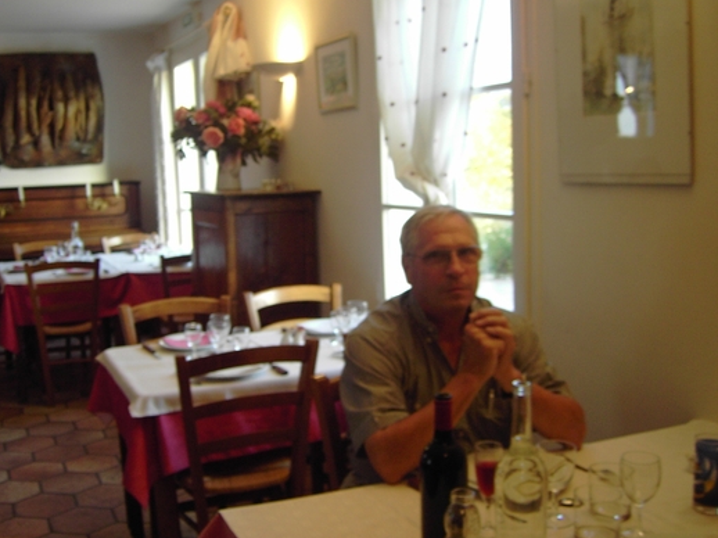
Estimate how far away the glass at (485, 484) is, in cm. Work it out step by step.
Opposite edges: (489, 440), (489, 537)
Real span ≈ 17.5 cm
Span in pixels = 537 - 440 = 97 px
Focal length ≈ 840 px
Depth = focal length · real span / span in pixels = 840 · 17.5 / 97 = 151.5 cm
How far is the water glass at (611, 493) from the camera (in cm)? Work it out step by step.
Opposite edges: (611, 463), (613, 520)
Real span ≈ 11.0 cm
Span in pixels = √((613 - 611)² + (520 - 463)²) = 57 px
Depth = focal length · real span / span in pixels = 840 · 11.0 / 57 = 162.1 cm
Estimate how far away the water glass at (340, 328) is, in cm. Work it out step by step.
Opposite edges: (338, 308), (342, 351)
Real span ≈ 15.5 cm
Span in pixels = √((342 - 338)² + (351 - 308)²) = 43 px
Depth = focal length · real span / span in pixels = 840 · 15.5 / 43 = 302.8 cm
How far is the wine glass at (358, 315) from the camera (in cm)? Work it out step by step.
Opposite edges: (349, 300), (349, 331)
Real span ≈ 11.4 cm
Span in pixels = 331 - 300 = 31 px
Depth = focal length · real span / span in pixels = 840 · 11.4 / 31 = 308.9 cm
